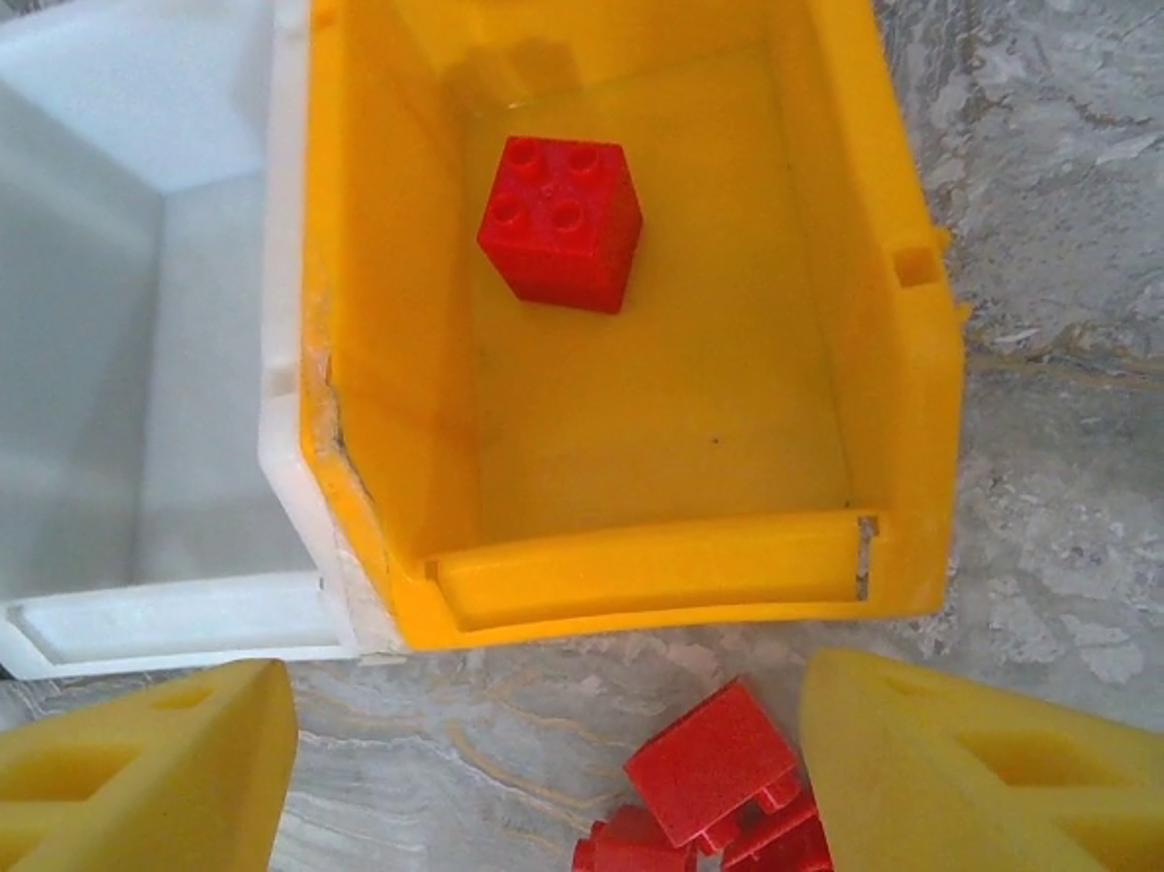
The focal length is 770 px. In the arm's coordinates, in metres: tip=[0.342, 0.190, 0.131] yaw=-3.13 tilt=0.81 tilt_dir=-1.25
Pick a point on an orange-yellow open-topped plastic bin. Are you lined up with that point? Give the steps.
Orange-yellow open-topped plastic bin: pixel (729, 448)
Spot straight below the gripper: (682, 672)
Offset right in the picture ≈ 0.017 m
Offset up in the picture ≈ 0.057 m
Picture right, in the arm's axes = (cos(yaw), sin(yaw)) = (cos(-3.13), sin(-3.13)) = (-1.000, -0.012)
Picture up, in the arm's axes = (-sin(yaw), cos(yaw)) = (0.012, -1.000)
Move = offset right · picture right + offset up · picture up = 0.017 · (-1.000, -0.012) + 0.057 · (0.012, -1.000) = (-0.016, -0.057) m
New position = tip + move = (0.342, 0.190) + (-0.016, -0.057) = (0.326, 0.133) m
Length of the move = √((-0.016)² + (-0.057)²) = 0.059 m
Lined up (within 0.02 m)? 0.059 ≥ 0.02, so no
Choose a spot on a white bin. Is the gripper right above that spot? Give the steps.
White bin: pixel (101, 529)
Spot straight below the gripper: (682, 672)
Offset right in the picture ≈ -0.174 m
Offset up in the picture ≈ 0.044 m
Picture right, in the arm's axes = (cos(yaw), sin(yaw)) = (cos(-3.13), sin(-3.13)) = (-1.000, -0.012)
Picture up, in the arm's axes = (-sin(yaw), cos(yaw)) = (0.012, -1.000)
Move = offset right · picture right + offset up · picture up = -0.174 · (-1.000, -0.012) + 0.044 · (0.012, -1.000) = (0.175, -0.042) m
New position = tip + move = (0.342, 0.190) + (0.175, -0.042) = (0.517, 0.148) m
Length of the move = √(0.175² + (-0.042)²) = 0.180 m
Lined up (within 0.02 m)? 0.180 ≥ 0.02, so no
